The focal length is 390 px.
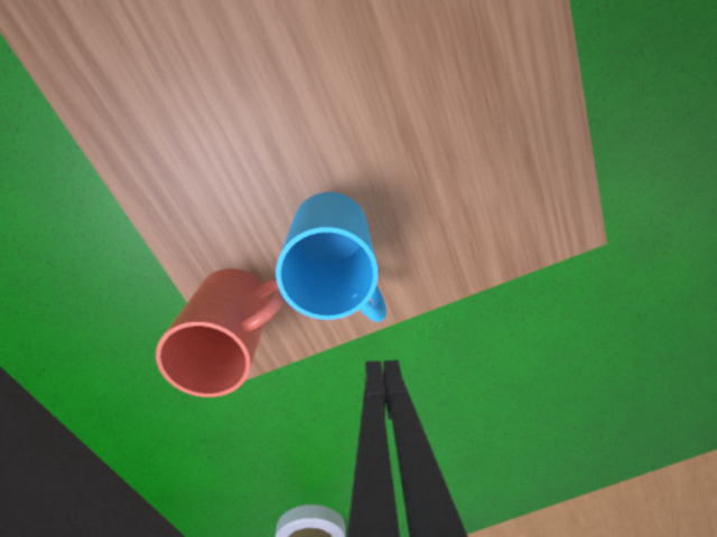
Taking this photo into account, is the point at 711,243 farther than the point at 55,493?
No

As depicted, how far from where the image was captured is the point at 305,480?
47.8cm

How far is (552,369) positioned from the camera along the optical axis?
42.7 centimetres

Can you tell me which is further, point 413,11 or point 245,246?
point 245,246

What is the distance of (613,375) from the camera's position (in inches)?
17.11

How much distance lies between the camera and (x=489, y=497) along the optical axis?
0.51 metres

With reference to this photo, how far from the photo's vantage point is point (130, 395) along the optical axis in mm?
413

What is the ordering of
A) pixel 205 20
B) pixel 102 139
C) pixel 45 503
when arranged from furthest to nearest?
1. pixel 45 503
2. pixel 102 139
3. pixel 205 20

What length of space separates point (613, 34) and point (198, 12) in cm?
31.1

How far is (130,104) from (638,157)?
0.42 metres

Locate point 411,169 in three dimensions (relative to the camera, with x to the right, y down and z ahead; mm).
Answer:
(45, -85, 332)

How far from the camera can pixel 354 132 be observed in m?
0.32

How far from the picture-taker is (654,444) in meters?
0.48

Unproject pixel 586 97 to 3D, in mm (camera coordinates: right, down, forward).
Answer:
(185, -139, 316)

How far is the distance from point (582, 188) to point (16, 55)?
462 millimetres

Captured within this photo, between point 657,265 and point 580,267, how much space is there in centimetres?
7.7

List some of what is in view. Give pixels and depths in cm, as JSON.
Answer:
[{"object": "mug", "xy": [329, 261], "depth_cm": 35.7}]

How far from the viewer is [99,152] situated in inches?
12.35
